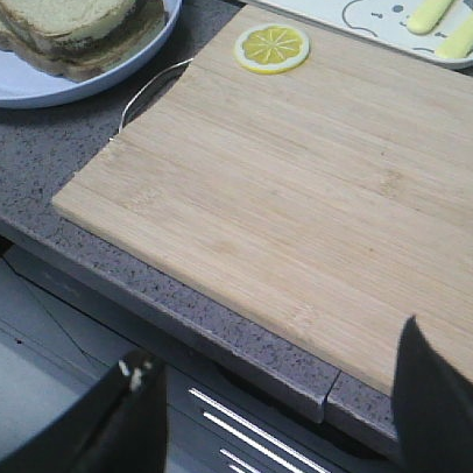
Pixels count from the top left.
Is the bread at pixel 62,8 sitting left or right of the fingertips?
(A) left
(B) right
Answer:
A
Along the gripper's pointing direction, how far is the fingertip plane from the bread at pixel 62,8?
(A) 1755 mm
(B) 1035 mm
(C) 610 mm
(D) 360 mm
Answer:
D
